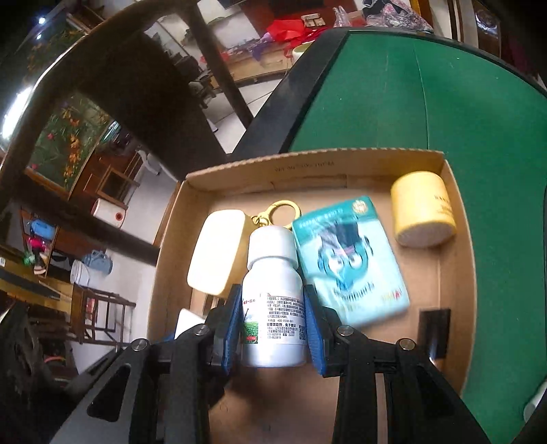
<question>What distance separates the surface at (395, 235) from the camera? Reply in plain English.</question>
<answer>The camera is separated from the surface at (395, 235) by 10.8 cm.</answer>
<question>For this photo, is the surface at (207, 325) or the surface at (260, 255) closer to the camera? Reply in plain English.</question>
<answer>Between the surface at (207, 325) and the surface at (260, 255), the one more in the foreground is the surface at (207, 325).</answer>
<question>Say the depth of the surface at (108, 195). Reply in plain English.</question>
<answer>The surface at (108, 195) appears at a camera distance of 184.4 cm.</answer>
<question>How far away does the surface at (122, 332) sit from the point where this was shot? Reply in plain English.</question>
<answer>The camera is separated from the surface at (122, 332) by 138.4 cm.</answer>
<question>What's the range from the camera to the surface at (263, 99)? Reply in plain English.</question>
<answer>From the viewpoint of this photo, the surface at (263, 99) is 160.7 cm away.</answer>
